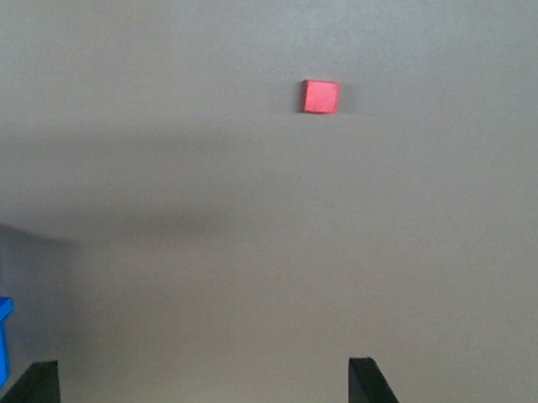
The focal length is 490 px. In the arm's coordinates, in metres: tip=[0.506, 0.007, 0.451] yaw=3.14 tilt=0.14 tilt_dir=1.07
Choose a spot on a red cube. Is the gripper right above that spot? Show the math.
Red cube: at (319, 92)
Where the gripper would land: (250, 148)
Gap right in the image: about 0.082 m
Gap up in the image: about 0.069 m
Image right, in the arm's axes = (cos(yaw), sin(yaw)) = (cos(3.14), sin(3.14)) = (-1.000, 0.002)
Image up, in the arm's axes = (-sin(yaw), cos(yaw)) = (-0.002, -1.000)
Move = gap right * image right + gap up * image up = 0.082 * (-1.000, 0.002) + 0.069 * (-0.002, -1.000) = (-0.082, -0.069) m
Goal = tip + move = (0.506, 0.007) + (-0.082, -0.069) = (0.424, -0.062) m
Distance to move = sqrt((-0.082)^2 + (-0.069)^2) = 0.107 m
Lined up (within 0.02 m)? 0.107 >= 0.02, so no
